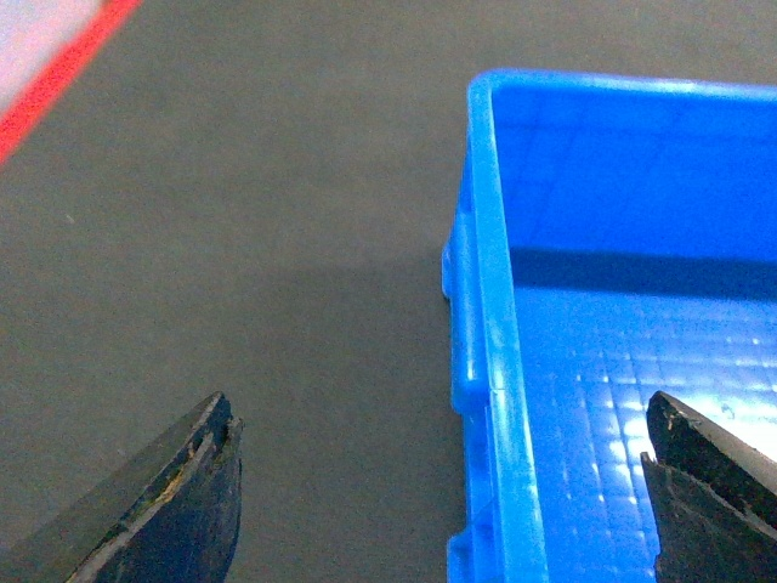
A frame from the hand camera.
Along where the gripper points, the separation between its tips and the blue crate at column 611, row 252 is 32 cm.
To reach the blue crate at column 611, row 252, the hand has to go right.
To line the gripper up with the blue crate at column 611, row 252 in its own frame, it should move 18 cm to the right and 11 cm down.
